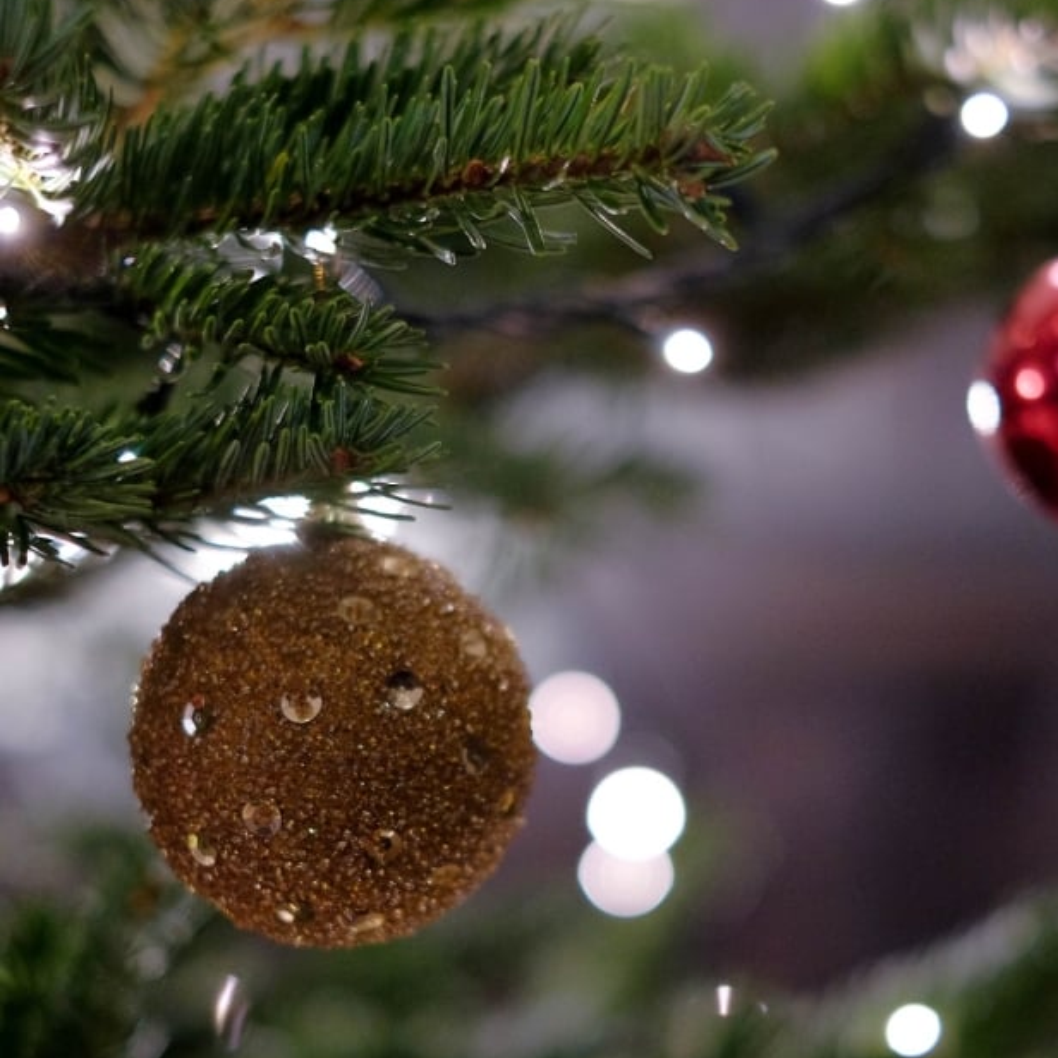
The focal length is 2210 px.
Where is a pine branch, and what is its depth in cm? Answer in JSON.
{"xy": [431, 150], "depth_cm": 32.4}
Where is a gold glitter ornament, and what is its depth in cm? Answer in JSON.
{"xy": [334, 741], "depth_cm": 33.9}
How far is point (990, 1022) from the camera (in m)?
0.55
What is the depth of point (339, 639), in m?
0.34
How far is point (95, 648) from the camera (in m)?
0.65
